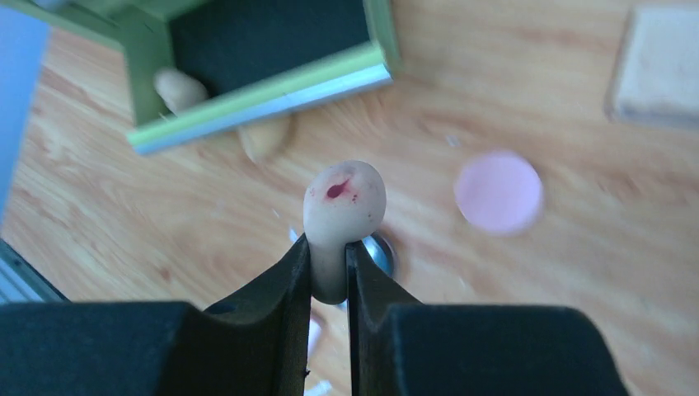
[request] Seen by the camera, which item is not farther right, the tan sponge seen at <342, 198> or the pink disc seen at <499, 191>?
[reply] The tan sponge
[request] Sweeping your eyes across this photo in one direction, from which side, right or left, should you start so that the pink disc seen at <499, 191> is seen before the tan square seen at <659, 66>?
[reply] Left
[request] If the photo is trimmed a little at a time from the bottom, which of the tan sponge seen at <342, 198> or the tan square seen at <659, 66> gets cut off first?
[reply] The tan sponge
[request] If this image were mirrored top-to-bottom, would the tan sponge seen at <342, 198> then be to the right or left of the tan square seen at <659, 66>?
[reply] Left
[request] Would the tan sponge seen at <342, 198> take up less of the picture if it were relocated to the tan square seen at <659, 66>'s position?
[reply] Yes
